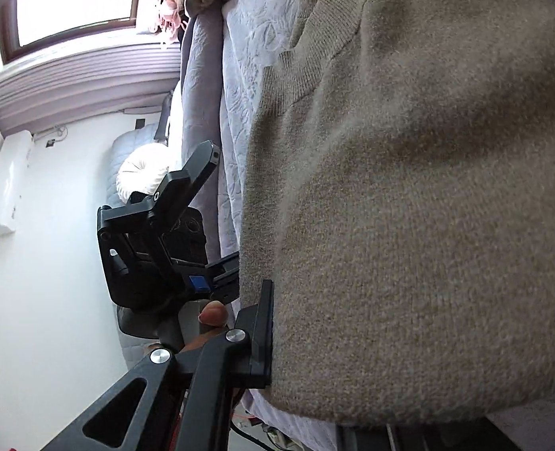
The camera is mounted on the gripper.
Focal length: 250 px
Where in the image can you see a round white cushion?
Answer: [139, 173]
